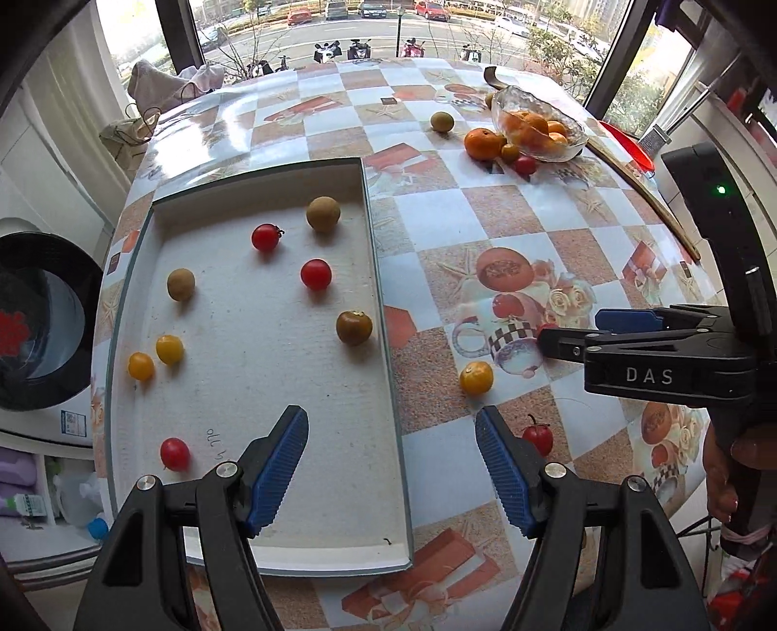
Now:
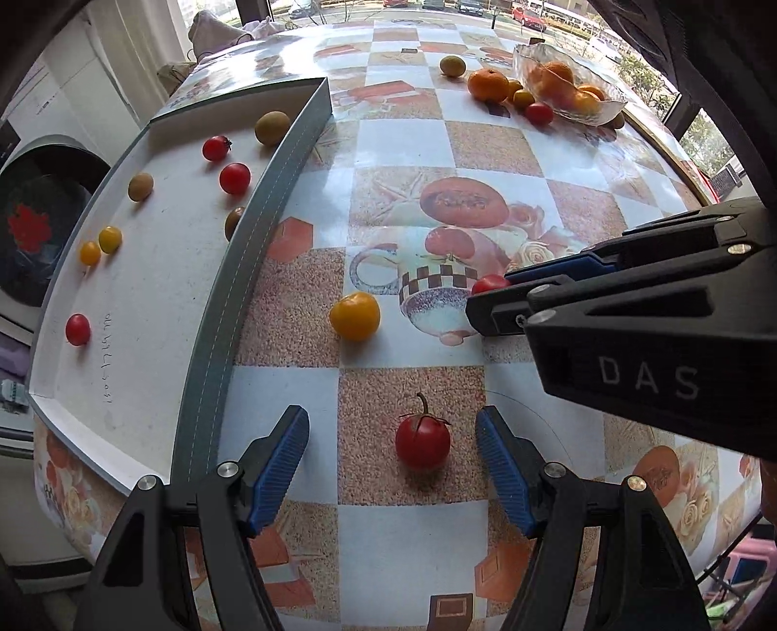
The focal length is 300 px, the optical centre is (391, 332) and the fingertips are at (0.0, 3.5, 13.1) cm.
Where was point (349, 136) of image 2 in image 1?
[393, 215]
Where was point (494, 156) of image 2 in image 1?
[508, 220]
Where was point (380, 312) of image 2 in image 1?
[493, 372]
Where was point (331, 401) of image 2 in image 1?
[473, 439]
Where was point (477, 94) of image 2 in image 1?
[475, 154]
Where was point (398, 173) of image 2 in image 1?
[452, 252]
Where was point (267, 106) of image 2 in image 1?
[297, 186]
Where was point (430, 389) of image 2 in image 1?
[526, 408]
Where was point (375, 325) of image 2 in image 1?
[491, 382]
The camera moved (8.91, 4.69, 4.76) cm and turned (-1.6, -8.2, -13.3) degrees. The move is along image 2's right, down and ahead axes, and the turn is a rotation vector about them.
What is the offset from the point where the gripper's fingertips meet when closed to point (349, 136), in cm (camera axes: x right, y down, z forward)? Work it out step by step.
Match in image 1: (393, 215)
Lens distortion: too large to triangulate
Depth ≈ 18.4 cm
Right of the camera ≈ -3.0 cm
Down from the camera ≈ -14.3 cm
Offset = (right, down, depth) - fingertips = (-3.0, -14.3, 18.4) - (0.0, 3.5, 13.1) = (-3.0, -17.8, 5.3) cm
Would the fingertips close on that exact spot? no
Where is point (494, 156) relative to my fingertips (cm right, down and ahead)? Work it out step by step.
Match in image 1: (508, 220)
Lens distortion: noticeable, but triangulation still works here
Without the rotation = (508, 220) rotated by (1.6, 8.2, 13.3) degrees = (588, 239)
Parallax in x = 588 - 494 = 94 px
Pixels from centre = 588 - 391 = 197 px
Depth = (focal length * move right - pixels from centre * move ahead) / parallax = (300 * 8.91 - 197 * 4.76) / 94 = (2673 - 937.72) / 94 = 1735.28 / 94 = 18.5 cm
Right of the camera ≈ 7.6 cm
Down from the camera ≈ -13.0 cm
Offset = (right, down, depth) - fingertips = (7.6, -13.0, 18.5) - (0.0, 3.5, 13.1) = (7.6, -16.5, 5.4) cm
Would the fingertips close on that exact spot? no
